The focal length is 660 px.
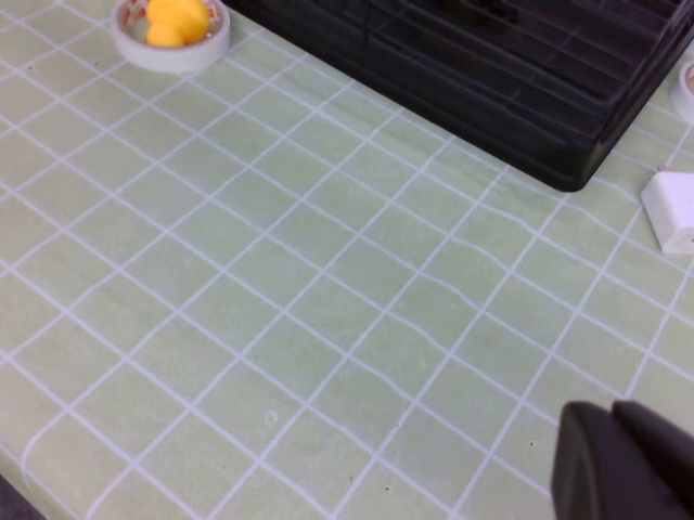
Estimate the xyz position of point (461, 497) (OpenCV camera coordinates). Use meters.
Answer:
(0.060, 0.116, 0.343)

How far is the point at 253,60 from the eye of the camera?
0.533m

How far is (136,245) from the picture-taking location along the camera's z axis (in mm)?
416

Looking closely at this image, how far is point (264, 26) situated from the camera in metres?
0.561

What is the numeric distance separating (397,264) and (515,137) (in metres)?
0.140

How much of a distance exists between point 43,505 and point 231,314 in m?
0.138

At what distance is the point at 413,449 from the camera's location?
0.355 m

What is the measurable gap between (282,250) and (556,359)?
7.18 inches

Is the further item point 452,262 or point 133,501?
point 452,262

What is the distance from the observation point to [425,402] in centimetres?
37.2

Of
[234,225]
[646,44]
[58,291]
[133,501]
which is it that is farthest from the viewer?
[646,44]

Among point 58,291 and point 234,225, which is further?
point 234,225

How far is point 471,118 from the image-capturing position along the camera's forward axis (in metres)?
0.493

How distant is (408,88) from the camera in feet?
1.674

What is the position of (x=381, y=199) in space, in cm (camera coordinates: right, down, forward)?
(2.5, -5.2, 45.9)

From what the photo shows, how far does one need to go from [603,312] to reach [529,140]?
136 millimetres

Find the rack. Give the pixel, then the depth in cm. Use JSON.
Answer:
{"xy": [519, 99], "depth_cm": 48.5}

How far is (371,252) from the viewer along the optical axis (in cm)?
43.1
